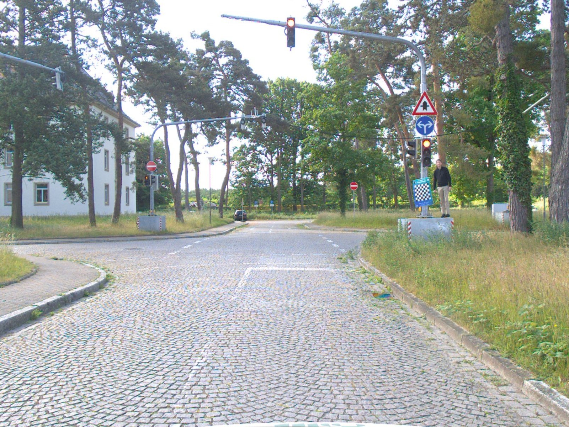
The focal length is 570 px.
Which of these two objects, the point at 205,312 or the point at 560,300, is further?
the point at 205,312

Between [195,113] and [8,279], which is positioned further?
[195,113]

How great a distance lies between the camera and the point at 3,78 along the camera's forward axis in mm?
31383

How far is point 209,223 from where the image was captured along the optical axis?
47.3m

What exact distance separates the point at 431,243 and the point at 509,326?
8.36 meters

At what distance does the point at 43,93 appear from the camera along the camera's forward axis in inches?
1224

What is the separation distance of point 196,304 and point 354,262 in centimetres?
826

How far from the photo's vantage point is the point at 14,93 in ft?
101

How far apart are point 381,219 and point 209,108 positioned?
562 inches

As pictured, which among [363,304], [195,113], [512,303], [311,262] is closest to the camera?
[512,303]

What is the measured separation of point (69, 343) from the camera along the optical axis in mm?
6890

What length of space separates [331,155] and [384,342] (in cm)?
3926

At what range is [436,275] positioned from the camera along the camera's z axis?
957 cm

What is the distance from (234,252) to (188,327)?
12743mm

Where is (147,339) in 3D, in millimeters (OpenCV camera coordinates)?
(-1621, 1431, 6834)

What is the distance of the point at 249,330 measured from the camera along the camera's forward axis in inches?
285

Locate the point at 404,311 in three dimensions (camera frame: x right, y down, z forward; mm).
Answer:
(1934, 1510, 9263)

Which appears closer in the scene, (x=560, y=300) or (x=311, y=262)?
(x=560, y=300)

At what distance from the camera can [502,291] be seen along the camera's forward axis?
723 cm

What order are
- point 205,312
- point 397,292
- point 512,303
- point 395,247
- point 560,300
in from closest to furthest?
point 560,300
point 512,303
point 205,312
point 397,292
point 395,247

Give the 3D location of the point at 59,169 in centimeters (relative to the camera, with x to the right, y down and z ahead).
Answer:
(-1159, -215, 2964)

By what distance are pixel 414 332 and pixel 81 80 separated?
3080cm

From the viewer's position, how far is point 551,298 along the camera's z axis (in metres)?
6.39
